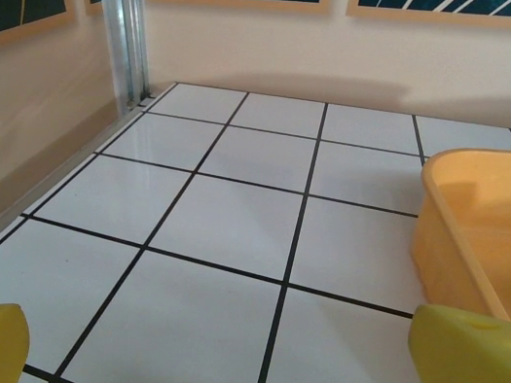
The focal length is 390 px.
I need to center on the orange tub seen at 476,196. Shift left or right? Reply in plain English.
Right, I think.
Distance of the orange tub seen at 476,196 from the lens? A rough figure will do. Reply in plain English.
That's 26 centimetres.
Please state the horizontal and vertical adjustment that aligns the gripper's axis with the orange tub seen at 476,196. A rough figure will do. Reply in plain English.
Go 18 centimetres right and 5 centimetres down.
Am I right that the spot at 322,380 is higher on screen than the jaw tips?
No.
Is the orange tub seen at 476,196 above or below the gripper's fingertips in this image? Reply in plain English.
In the image, the orange tub seen at 476,196 is above the gripper's fingertips.
